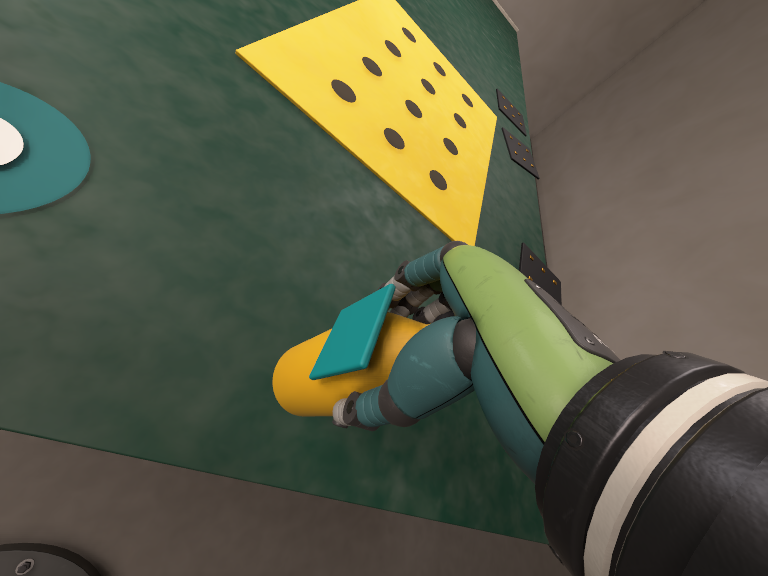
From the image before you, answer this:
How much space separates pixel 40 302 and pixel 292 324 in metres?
0.221

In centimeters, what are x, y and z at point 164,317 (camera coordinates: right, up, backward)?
(-23.1, -3.1, -28.6)

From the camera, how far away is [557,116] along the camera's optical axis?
393.6 cm

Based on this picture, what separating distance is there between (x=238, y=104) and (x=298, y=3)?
1.367ft

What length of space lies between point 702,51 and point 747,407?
450.1cm

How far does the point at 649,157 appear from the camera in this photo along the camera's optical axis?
98.50 inches

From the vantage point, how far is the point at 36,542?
0.634 metres

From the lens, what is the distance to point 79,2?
353 mm

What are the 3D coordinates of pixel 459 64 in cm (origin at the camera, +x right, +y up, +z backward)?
(31.3, 92.6, -112.7)

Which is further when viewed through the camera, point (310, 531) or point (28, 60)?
point (310, 531)

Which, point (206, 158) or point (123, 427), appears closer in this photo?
point (123, 427)

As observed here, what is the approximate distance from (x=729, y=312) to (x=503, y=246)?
1939 mm

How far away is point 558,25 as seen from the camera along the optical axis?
320.7 cm

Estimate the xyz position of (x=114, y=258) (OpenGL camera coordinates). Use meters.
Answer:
(-0.278, 0.030, -0.280)

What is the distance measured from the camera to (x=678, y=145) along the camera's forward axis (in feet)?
7.670

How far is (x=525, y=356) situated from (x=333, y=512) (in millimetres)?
1231

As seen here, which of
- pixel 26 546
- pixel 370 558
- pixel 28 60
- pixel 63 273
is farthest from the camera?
pixel 370 558

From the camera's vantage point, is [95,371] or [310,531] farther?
[310,531]

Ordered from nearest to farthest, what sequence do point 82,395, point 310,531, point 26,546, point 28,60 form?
point 82,395 < point 28,60 < point 26,546 < point 310,531

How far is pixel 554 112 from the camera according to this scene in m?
3.905

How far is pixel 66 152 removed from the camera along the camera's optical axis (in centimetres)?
28.8

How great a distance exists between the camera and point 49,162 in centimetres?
27.7

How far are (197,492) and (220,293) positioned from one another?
856 mm
